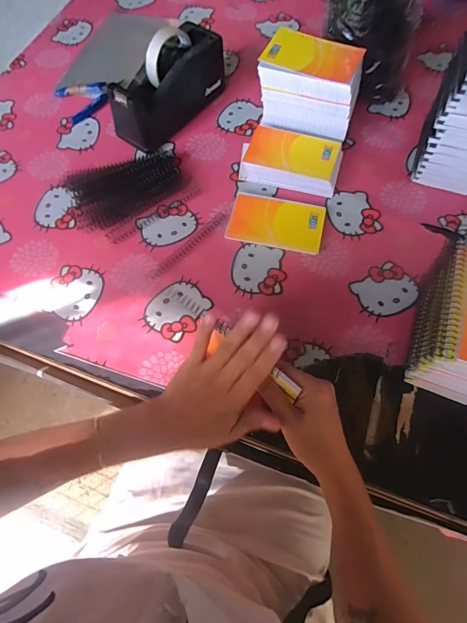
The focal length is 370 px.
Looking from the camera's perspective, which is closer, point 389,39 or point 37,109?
point 389,39

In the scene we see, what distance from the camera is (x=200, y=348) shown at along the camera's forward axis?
38.3 cm

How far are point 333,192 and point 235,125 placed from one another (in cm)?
21.6

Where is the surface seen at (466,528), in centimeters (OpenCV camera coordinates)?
(25.0, 23.3, 39.7)

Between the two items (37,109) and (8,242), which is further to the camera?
(37,109)

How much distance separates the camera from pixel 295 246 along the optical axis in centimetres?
51.9

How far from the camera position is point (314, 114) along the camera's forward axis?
554 mm

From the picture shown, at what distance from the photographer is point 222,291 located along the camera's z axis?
1.629 ft

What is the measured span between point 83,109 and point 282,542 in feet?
2.54

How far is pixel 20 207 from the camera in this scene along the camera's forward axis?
56.9 centimetres

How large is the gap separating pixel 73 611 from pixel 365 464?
0.31m

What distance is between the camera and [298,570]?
504 millimetres

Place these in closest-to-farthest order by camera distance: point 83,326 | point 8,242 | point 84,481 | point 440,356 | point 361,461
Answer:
1. point 440,356
2. point 361,461
3. point 83,326
4. point 8,242
5. point 84,481

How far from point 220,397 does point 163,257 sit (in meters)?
0.24

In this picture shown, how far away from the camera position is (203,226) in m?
0.54

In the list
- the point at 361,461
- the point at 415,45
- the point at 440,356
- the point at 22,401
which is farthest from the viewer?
the point at 22,401

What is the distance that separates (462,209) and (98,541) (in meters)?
0.70

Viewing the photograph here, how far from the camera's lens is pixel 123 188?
554 mm

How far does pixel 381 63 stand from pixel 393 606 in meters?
0.69

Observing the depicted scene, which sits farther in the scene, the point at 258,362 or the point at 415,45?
the point at 415,45

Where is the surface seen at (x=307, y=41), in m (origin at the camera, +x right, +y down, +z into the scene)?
(0.106, -0.387, 0.530)

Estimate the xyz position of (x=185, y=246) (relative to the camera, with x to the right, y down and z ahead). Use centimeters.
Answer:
(-6.9, -9.3, 52.7)

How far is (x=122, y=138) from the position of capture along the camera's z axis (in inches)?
24.26
